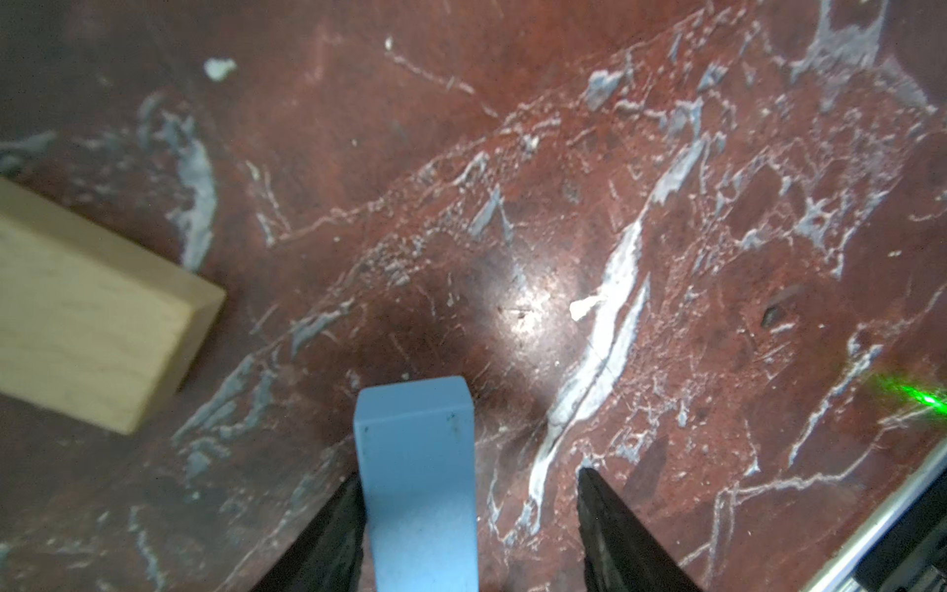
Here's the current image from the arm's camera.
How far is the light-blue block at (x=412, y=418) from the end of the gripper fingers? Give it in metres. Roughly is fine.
The straight-line distance between the gripper tips and the light-blue block at (x=412, y=418) is 0.03m.
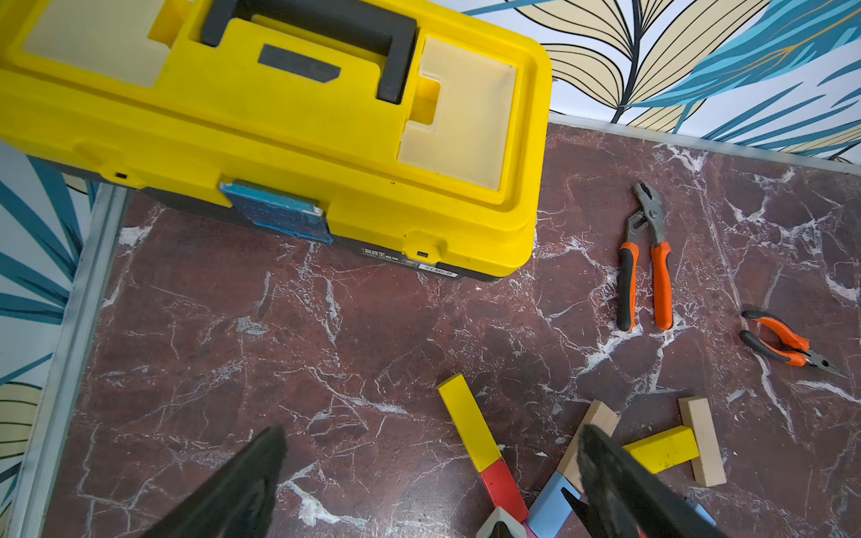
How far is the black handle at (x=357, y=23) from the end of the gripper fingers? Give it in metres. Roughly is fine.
The straight-line distance between the gripper tips and the black handle at (x=357, y=23) is 0.24m.
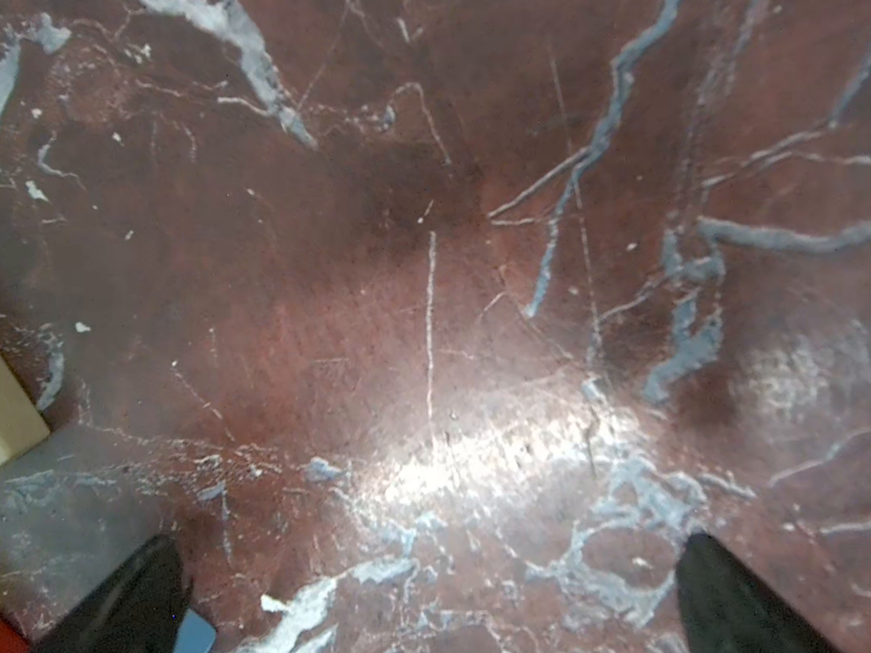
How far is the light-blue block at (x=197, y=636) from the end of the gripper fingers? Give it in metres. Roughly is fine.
The straight-line distance between the gripper tips and the light-blue block at (x=197, y=636) is 0.14m.
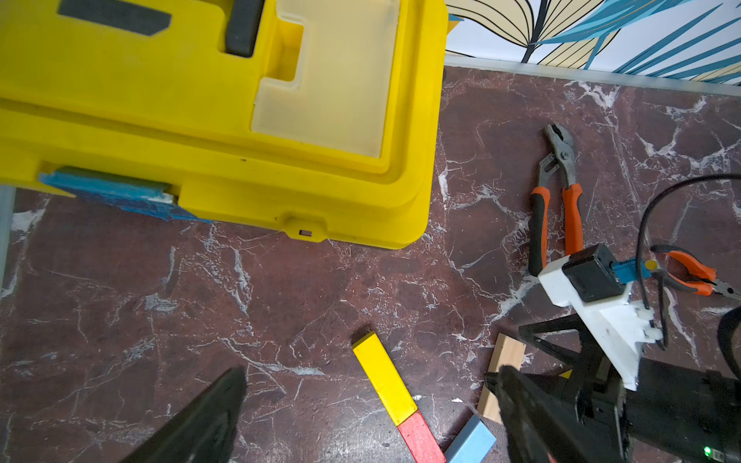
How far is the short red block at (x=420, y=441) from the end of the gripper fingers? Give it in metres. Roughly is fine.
The straight-line distance between the gripper tips and the short red block at (x=420, y=441) is 0.25m.
